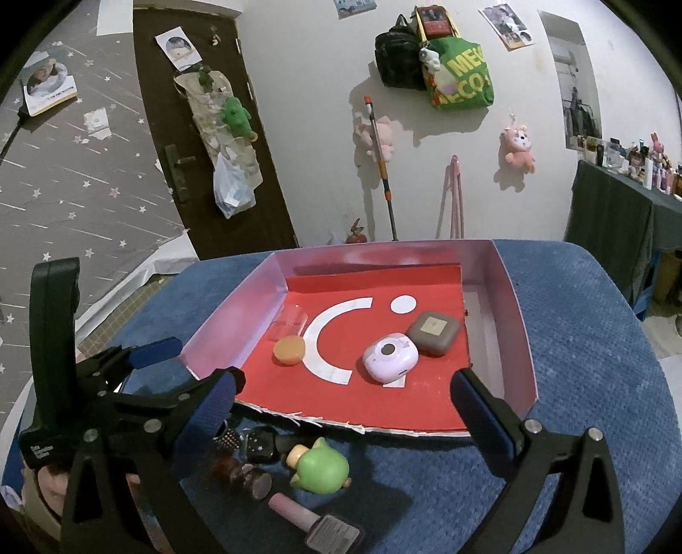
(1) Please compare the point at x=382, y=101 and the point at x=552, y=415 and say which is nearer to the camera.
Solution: The point at x=552, y=415.
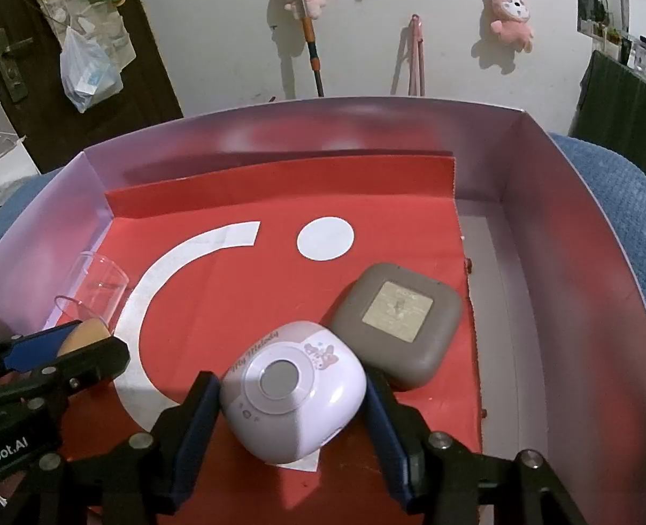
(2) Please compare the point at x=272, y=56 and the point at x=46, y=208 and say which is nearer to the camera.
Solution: The point at x=46, y=208.
